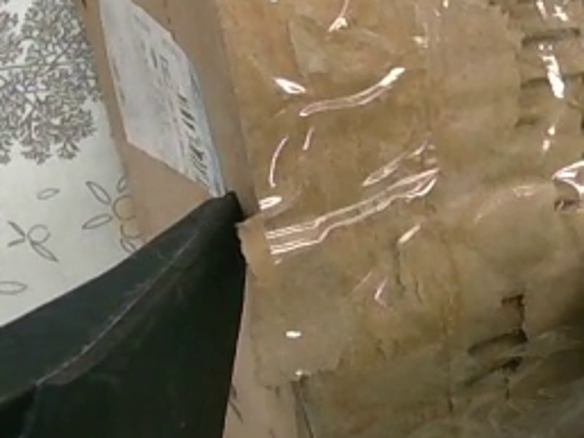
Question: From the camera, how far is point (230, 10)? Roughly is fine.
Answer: Approx. 110 millimetres.

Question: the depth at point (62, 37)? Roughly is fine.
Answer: Approx. 330 millimetres.

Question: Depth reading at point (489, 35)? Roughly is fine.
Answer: Approx. 118 millimetres.

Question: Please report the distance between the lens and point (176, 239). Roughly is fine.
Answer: Approx. 123 millimetres.

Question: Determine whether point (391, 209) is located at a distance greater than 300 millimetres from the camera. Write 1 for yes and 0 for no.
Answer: 0

